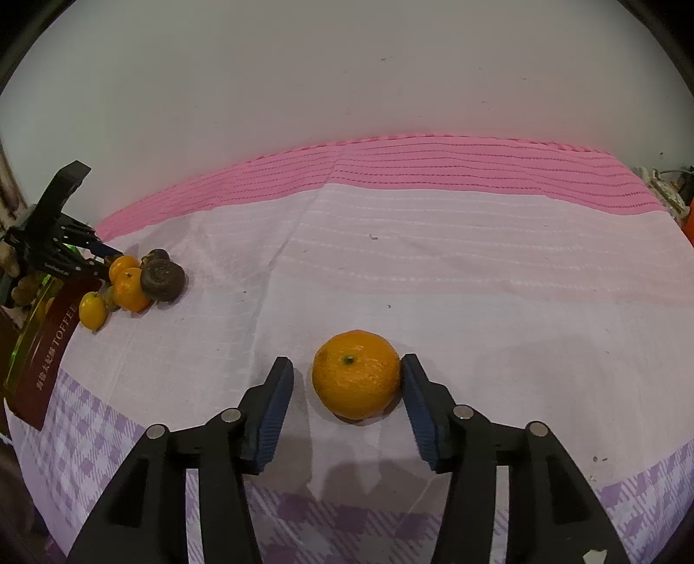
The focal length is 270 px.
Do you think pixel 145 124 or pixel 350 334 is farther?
pixel 145 124

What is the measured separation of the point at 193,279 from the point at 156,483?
0.192 metres

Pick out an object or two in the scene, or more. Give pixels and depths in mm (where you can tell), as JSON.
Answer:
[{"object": "tablecloth", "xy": [477, 269], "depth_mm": 159}, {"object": "lone orange", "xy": [356, 373], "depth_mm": 102}, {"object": "dark red box printed TOFFEE", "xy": [41, 347]}]

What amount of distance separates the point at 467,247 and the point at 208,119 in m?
0.429

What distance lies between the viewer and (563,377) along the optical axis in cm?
10.2

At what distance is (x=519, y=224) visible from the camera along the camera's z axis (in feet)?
0.591

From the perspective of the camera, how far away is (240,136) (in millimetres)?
354

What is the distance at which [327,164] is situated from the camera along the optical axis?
297 millimetres

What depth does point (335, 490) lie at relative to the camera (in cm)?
9.4

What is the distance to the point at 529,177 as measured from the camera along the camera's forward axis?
22.0cm

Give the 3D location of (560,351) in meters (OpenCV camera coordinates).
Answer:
(0.120, 0.032, 0.111)

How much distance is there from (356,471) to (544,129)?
18.25 inches

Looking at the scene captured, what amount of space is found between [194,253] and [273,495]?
0.223 meters

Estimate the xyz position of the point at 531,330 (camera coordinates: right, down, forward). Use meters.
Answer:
(0.106, 0.020, 0.124)

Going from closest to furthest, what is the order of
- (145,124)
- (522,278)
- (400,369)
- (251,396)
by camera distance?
1. (251,396)
2. (400,369)
3. (522,278)
4. (145,124)

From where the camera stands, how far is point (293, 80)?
28.1 centimetres

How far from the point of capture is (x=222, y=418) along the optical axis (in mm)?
75

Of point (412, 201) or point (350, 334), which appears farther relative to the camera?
point (412, 201)
